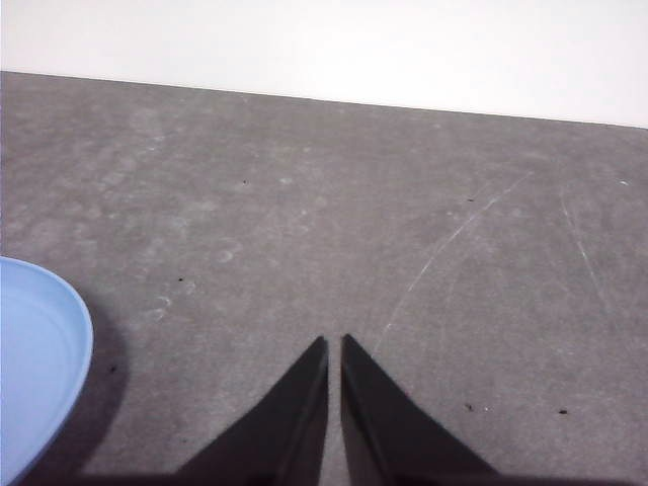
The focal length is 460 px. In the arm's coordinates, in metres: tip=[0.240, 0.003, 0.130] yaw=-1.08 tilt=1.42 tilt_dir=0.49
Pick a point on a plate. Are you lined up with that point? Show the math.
Plate: at (35, 360)
Going straight down, the gripper lands: below the image
Error right in the image ~ -0.158 m
Error up in the image ~ 0.090 m
Image right, in the arm's axes = (cos(yaw), sin(yaw)) = (cos(-1.08), sin(-1.08)) = (0.471, -0.882)
Image up, in the arm's axes = (-sin(yaw), cos(yaw)) = (0.882, 0.471)
Move = error right * image right + error up * image up = -0.158 * (0.471, -0.882) + 0.090 * (0.882, 0.471) = (0.005, 0.182) m
Goal = tip + move = (0.240, 0.003) + (0.005, 0.182) = (0.245, 0.185) m
Length of the move = sqrt(0.005**2 + 0.182**2) = 0.182 m
Lined up (within 0.02 m)? 0.182 >= 0.02, so no
